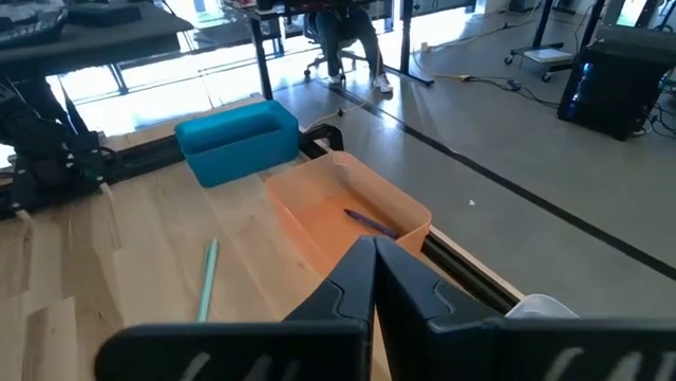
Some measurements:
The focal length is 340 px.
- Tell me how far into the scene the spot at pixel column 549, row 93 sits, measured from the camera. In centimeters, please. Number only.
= 280
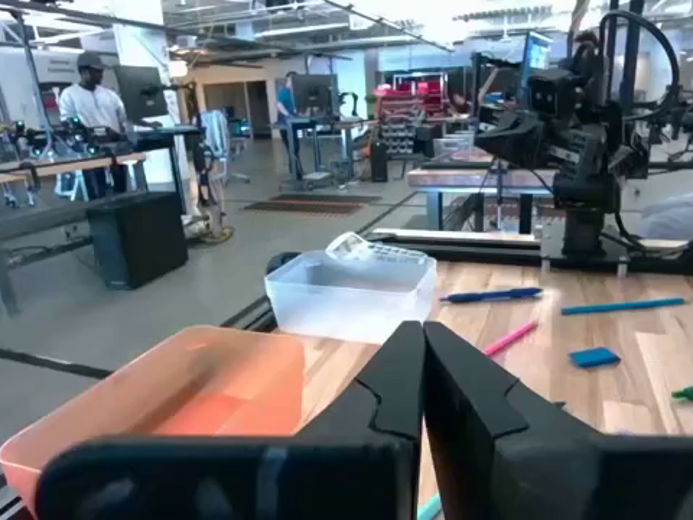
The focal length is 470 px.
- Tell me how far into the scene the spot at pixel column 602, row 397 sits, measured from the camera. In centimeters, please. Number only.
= 38
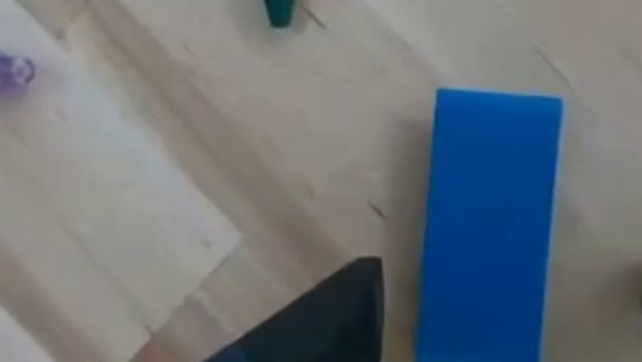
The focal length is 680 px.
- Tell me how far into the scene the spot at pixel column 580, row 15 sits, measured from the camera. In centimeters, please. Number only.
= 10
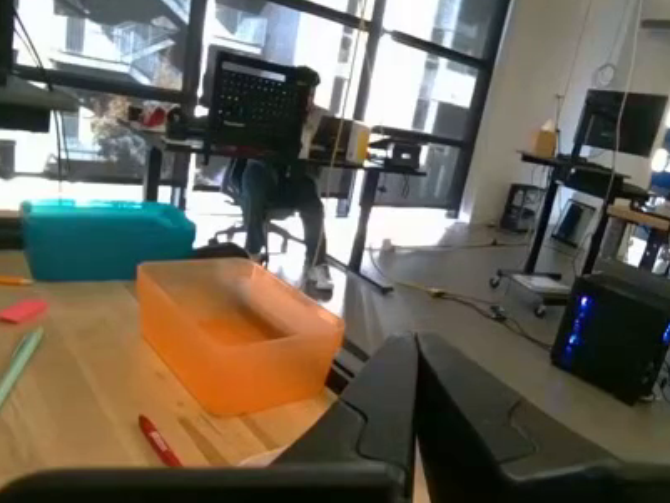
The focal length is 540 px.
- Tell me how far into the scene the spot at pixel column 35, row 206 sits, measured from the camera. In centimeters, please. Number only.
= 63
